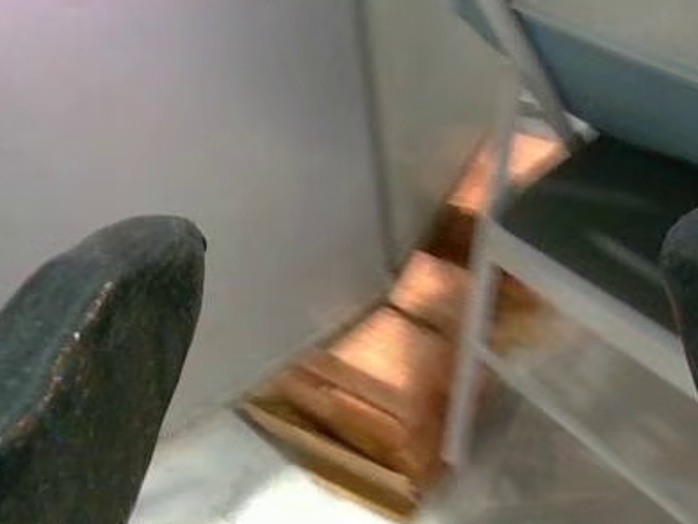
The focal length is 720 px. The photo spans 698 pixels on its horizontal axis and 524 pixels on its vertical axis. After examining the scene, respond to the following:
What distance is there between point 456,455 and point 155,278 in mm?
840

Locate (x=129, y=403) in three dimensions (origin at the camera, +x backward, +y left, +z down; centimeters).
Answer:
(-7.8, 2.3, 1.5)

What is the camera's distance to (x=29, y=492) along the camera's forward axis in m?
0.063

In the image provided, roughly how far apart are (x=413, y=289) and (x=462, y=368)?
12.0 centimetres

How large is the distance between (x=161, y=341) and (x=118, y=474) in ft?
0.047

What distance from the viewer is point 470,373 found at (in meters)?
0.793

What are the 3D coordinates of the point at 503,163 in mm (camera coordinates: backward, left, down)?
(-626, -135, -87)

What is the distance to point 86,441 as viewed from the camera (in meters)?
0.071

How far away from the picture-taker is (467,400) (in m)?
0.813

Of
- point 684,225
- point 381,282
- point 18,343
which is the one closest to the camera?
point 18,343

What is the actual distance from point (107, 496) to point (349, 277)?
68.9 centimetres

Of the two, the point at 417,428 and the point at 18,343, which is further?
the point at 417,428

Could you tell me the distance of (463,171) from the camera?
33.86 inches

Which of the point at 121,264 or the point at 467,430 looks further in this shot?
the point at 467,430

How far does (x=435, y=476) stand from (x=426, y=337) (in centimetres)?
17.5

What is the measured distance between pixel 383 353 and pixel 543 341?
8.41 inches

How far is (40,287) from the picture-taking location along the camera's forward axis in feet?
0.250

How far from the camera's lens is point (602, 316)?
546 millimetres

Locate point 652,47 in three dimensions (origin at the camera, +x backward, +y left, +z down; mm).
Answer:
(-435, -190, -134)

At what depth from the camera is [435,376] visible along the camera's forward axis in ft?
2.741

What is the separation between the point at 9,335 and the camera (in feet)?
0.228

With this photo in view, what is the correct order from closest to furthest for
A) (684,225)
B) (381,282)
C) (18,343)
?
(18,343), (684,225), (381,282)
